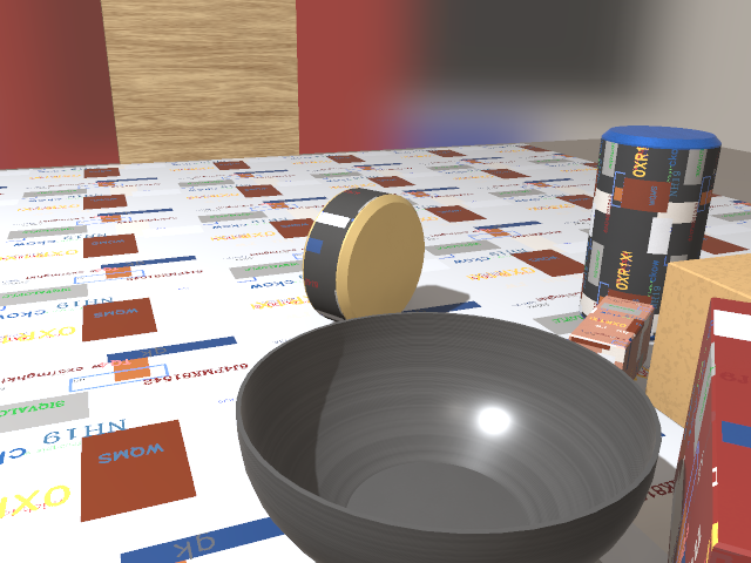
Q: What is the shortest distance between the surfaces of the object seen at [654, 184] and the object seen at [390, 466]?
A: around 5 in
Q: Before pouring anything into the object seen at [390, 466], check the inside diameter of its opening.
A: around 5 in
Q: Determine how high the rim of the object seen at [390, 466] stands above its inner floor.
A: around 2 in
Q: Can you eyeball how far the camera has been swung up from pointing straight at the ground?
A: around 70°
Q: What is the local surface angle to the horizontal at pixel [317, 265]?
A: around 82°
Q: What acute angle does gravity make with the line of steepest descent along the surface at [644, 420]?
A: around 3°
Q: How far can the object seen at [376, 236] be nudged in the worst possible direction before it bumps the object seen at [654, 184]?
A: around 4 in
